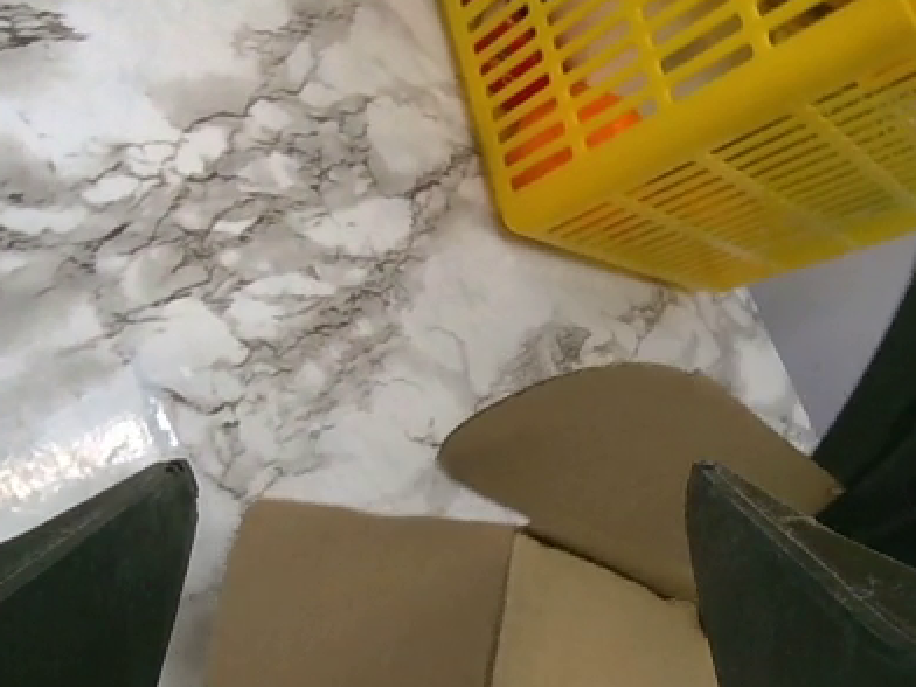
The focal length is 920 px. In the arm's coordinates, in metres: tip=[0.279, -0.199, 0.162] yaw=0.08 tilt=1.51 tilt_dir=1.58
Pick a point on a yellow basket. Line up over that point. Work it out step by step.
Yellow basket: at (711, 1)
Where the gripper would land: (26, 669)
Gap right in the picture ≈ 0.154 m
Gap up in the picture ≈ 0.295 m
Picture right, in the arm's axes = (cos(yaw), sin(yaw)) = (cos(0.08), sin(0.08)) = (0.997, 0.080)
Picture up, in the arm's axes = (-sin(yaw), cos(yaw)) = (-0.080, 0.997)
Move = gap right × picture right + gap up × picture up = 0.154 × (0.997, 0.080) + 0.295 × (-0.080, 0.997) = (0.130, 0.306) m
New position = tip + move = (0.279, -0.199) + (0.130, 0.306) = (0.409, 0.107) m
Length of the move = √(0.130² + 0.306²) = 0.332 m
Lined up before moving (within 0.02 m)? 0.332 ≥ 0.02, so no
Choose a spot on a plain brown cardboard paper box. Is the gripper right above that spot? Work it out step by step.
Plain brown cardboard paper box: at (540, 648)
Where the gripper would land: (26, 669)
Gap right in the picture ≈ 0.065 m
Gap up in the picture ≈ -0.004 m
Picture right, in the arm's axes = (cos(yaw), sin(yaw)) = (cos(0.08), sin(0.08)) = (0.997, 0.080)
Picture up, in the arm's axes = (-sin(yaw), cos(yaw)) = (-0.080, 0.997)
Move = gap right × picture right + gap up × picture up = 0.065 × (0.997, 0.080) + (-0.004) × (-0.080, 0.997) = (0.065, 0.001) m
New position = tip + move = (0.279, -0.199) + (0.065, 0.001) = (0.344, -0.198) m
Length of the move = √(0.065² + 0.001²) = 0.065 m
Lined up (within 0.02 m)? 0.065 ≥ 0.02, so no
